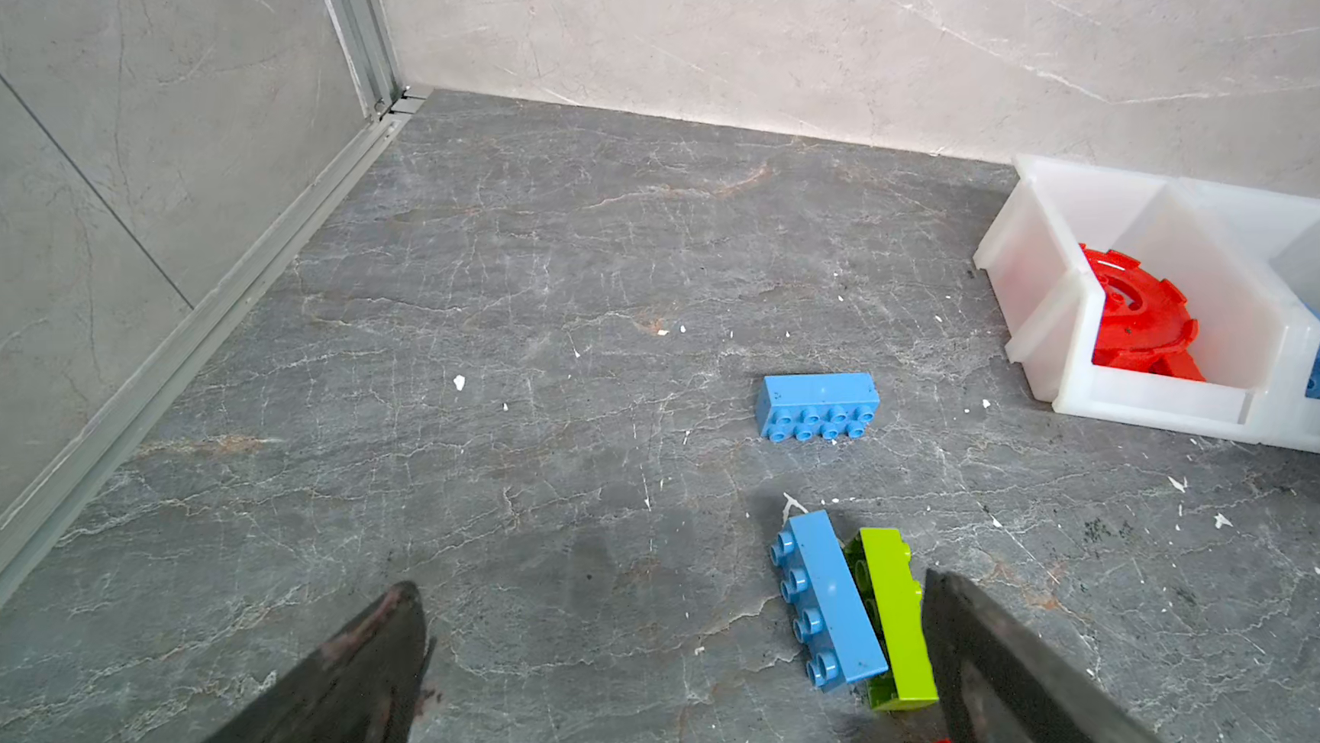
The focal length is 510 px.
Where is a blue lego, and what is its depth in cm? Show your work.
Position in the image: (832, 625)
Edge pixels: (794, 613), (856, 587)
Apparent size = sqrt((856 - 794)^2 + (613 - 587)^2) = 67 px
Real size ≈ 2.9 cm
Distance = focal length * real size / apparent size = 510 * 2.9 / 67 = 22.1 cm
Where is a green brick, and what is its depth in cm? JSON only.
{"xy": [878, 554], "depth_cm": 23.5}
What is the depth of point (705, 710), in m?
0.219
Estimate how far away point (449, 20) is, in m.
0.515
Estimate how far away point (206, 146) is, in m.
0.380
